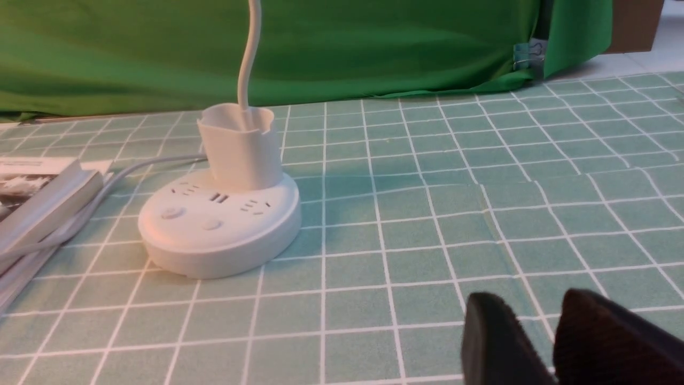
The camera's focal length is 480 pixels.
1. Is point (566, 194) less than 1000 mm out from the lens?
yes
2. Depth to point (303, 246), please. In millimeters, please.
That's 397 mm.
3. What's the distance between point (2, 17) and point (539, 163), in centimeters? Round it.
That's roughly 67 cm.
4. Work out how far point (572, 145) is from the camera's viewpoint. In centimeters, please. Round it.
Its depth is about 50 cm.
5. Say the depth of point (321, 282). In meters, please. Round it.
Around 0.36 m.
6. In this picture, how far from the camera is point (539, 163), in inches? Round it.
19 in or so.
